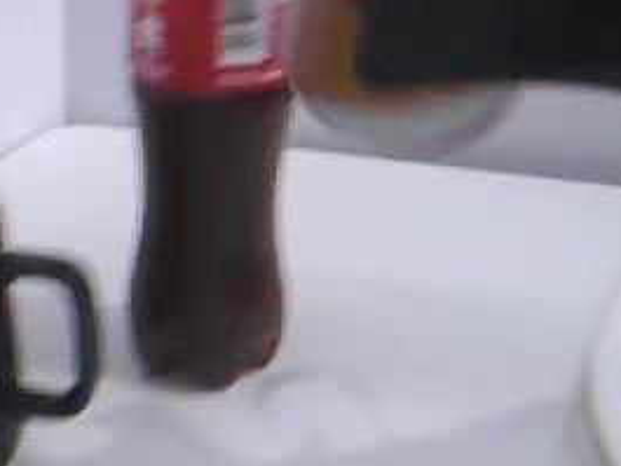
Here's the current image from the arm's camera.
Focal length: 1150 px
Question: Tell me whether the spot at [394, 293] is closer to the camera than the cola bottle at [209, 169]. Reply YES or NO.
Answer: NO.

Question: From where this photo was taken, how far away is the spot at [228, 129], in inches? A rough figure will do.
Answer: Close to 15 inches.

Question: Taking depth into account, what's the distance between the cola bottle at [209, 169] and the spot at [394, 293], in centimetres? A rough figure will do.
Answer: They're about 15 centimetres apart.

